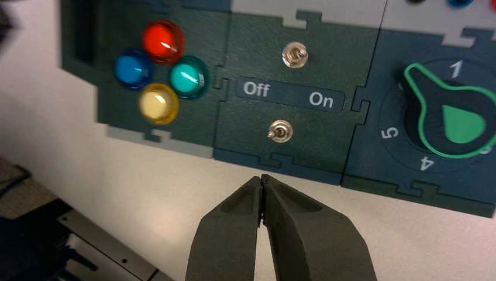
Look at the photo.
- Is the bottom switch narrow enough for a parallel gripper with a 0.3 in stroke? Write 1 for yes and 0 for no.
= 0
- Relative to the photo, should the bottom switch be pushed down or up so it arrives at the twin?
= up
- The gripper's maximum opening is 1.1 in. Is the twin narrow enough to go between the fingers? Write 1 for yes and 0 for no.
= 1
